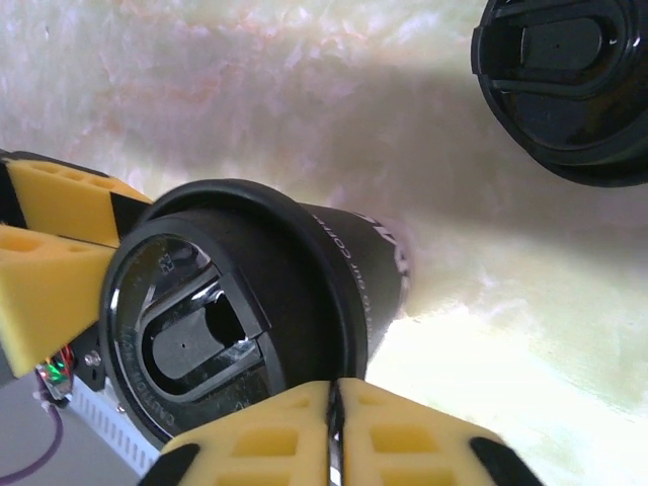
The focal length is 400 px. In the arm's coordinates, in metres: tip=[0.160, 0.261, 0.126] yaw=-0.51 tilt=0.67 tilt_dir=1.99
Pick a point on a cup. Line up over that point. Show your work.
Cup: pixel (567, 86)
Spot straight below the gripper: (461, 306)
Error right in the picture ≈ 0.046 m
Error up in the picture ≈ 0.080 m
Picture right, in the arm's axes = (cos(yaw), sin(yaw)) = (cos(-0.51), sin(-0.51)) = (0.873, -0.488)
Picture up, in the arm's axes = (-sin(yaw), cos(yaw)) = (0.488, 0.873)
Move = error right × picture right + error up × picture up = 0.046 × (0.873, -0.488) + 0.080 × (0.488, 0.873) = (0.079, 0.047) m
Target = tip + move = (0.160, 0.261) + (0.079, 0.047) = (0.239, 0.308) m
Distance to move = √(0.079² + 0.047²) = 0.092 m
Lined up already (within 0.02 m)? 0.092 ≥ 0.02, so no
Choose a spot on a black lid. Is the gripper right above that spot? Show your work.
Black lid: pixel (233, 314)
Spot straight below the gripper: (461, 306)
Error right in the picture ≈ -0.025 m
Error up in the picture ≈ 0.019 m (measured parallel to the ground, though from here the point appears below the landing spot)
Picture right, in the arm's axes = (cos(yaw), sin(yaw)) = (cos(-0.51), sin(-0.51)) = (0.873, -0.488)
Picture up, in the arm's axes = (-sin(yaw), cos(yaw)) = (0.488, 0.873)
Move = error right × picture right + error up × picture up = -0.025 × (0.873, -0.488) + 0.019 × (0.488, 0.873) = (-0.013, 0.029) m
Target = tip + move = (0.160, 0.261) + (-0.013, 0.029) = (0.147, 0.290) m
Distance to move = √((-0.013)² + 0.029²) = 0.032 m
Lined up (within 0.02 m)? 0.032 ≥ 0.02, so no
